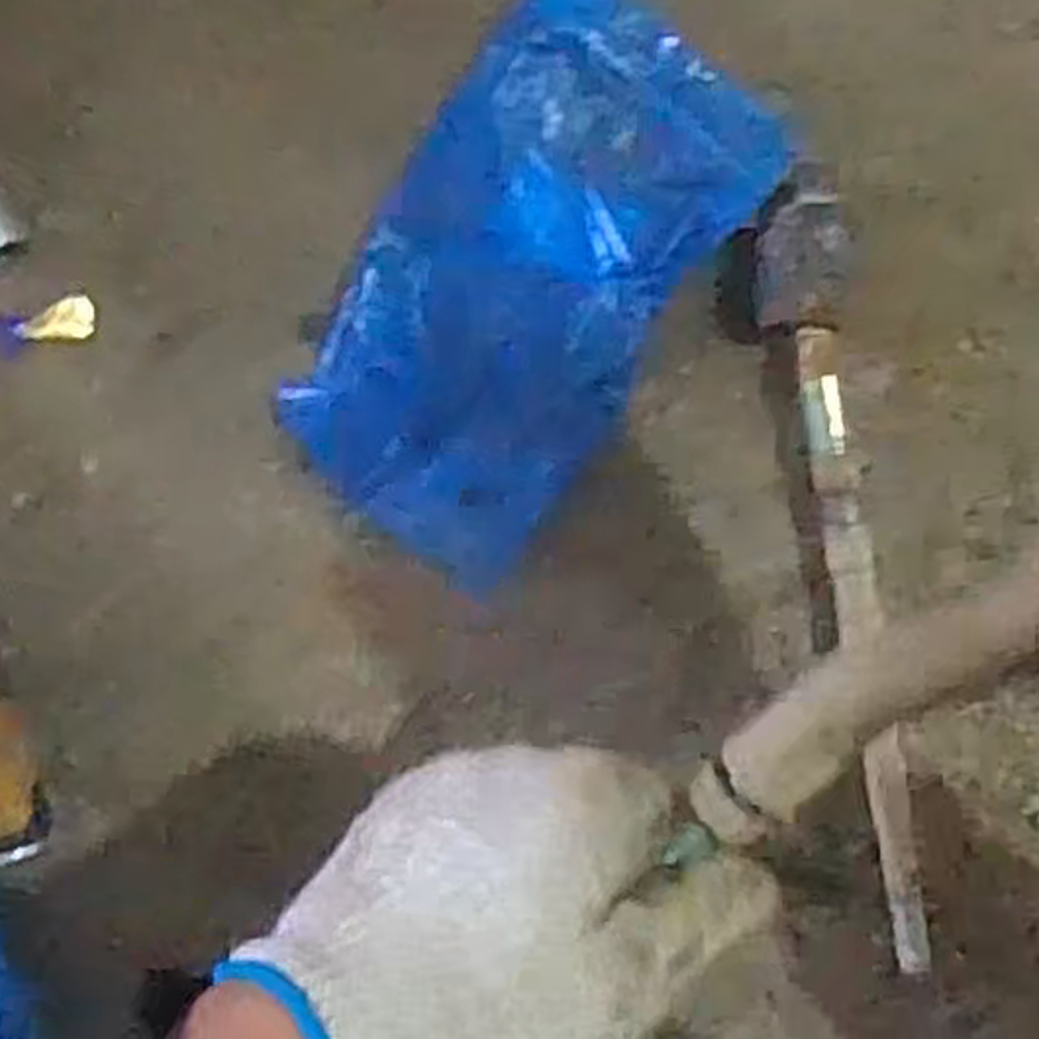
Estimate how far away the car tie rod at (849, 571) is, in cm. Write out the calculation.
Opposite edges: (808, 165), (906, 978)
Physical size ≈ 28.7 cm
Apparent size = sqrt((906 - 808)^2 + (978 - 165)^2) = 819 px
Focal length ≈ 1290 px
Depth = focal length * physical size / apparent size = 1290 * 28.7 / 819 = 45.2 cm
